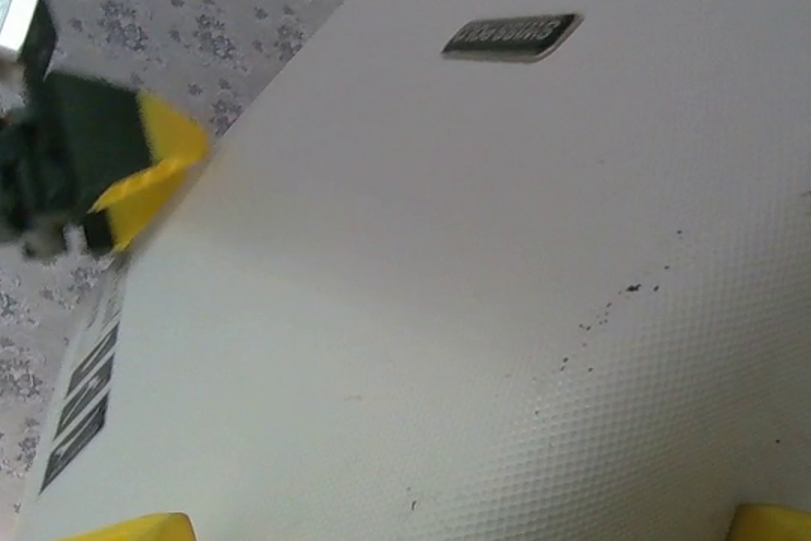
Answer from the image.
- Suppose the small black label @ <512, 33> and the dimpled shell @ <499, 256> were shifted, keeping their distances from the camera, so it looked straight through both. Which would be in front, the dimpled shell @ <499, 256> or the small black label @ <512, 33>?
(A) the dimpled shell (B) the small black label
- A
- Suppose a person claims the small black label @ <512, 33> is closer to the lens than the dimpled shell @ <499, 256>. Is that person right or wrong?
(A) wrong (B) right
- A
